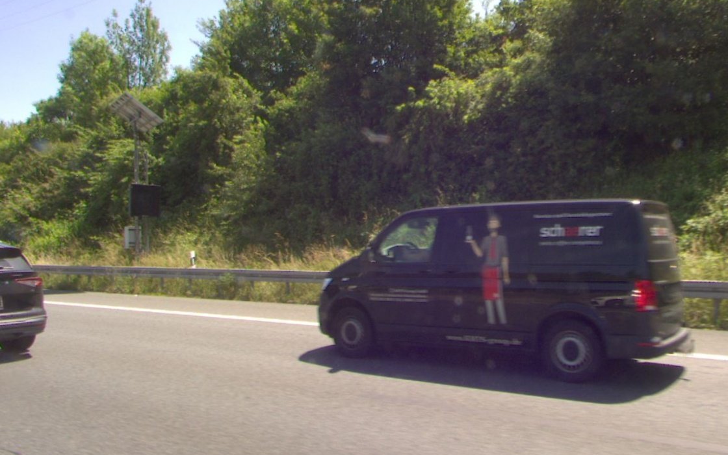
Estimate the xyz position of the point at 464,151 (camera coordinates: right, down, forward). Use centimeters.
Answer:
(337, -242, 2109)

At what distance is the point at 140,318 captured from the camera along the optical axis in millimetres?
13579

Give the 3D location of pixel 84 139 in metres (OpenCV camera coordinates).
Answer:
(-15.31, -4.67, 37.47)

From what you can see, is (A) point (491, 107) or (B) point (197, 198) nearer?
(A) point (491, 107)

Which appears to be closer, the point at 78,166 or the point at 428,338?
the point at 428,338

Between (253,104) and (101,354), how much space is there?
2104cm

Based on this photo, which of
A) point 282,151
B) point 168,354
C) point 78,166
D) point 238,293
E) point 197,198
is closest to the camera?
point 168,354

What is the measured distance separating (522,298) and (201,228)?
70.2 ft

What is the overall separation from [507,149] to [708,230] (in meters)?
7.74

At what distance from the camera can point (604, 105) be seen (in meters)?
17.8

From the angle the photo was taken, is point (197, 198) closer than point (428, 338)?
No

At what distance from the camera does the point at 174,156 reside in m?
29.2

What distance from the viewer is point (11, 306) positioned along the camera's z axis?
28.9ft

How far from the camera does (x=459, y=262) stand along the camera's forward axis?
24.4 feet

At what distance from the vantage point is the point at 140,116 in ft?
79.8

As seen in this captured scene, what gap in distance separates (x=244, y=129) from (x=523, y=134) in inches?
524

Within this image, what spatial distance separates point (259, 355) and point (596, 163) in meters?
13.5

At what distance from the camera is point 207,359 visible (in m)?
8.57

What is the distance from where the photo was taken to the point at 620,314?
6.26m

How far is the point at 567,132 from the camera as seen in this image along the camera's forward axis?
18.9 metres

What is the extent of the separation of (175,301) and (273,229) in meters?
6.17

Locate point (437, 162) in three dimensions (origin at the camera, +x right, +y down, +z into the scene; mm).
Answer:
(2473, -2092, 21273)

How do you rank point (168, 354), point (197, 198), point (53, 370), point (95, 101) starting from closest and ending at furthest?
point (53, 370)
point (168, 354)
point (197, 198)
point (95, 101)
